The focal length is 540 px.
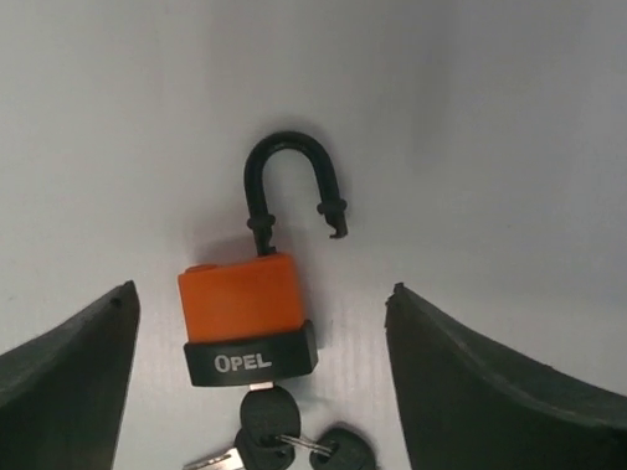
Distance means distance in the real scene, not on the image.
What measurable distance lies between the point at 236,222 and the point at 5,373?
12.2 cm

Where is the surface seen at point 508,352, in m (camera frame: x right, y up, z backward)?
(0.035, -0.022, -0.101)

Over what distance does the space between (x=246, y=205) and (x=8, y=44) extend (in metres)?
0.12

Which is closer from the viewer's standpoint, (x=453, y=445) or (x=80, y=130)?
(x=453, y=445)

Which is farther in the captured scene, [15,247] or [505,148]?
[15,247]

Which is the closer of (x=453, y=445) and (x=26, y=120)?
(x=453, y=445)

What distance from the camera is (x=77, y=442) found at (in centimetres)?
9.7

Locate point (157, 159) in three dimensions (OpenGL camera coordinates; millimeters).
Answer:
(-60, 29, -201)

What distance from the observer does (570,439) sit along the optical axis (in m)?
0.06

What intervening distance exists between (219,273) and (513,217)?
10.1 cm

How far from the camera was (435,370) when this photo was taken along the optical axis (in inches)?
4.31

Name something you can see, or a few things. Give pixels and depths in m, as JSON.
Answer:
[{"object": "padlock", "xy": [247, 308], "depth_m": 0.185}, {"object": "keys", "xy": [284, 450], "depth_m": 0.203}]

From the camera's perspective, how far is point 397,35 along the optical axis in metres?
0.18

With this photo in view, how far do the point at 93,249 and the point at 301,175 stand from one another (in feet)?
0.30

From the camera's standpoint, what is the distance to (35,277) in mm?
220

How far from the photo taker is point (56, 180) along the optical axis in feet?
0.69

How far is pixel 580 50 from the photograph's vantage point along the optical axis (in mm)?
170

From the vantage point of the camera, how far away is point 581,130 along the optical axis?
174mm
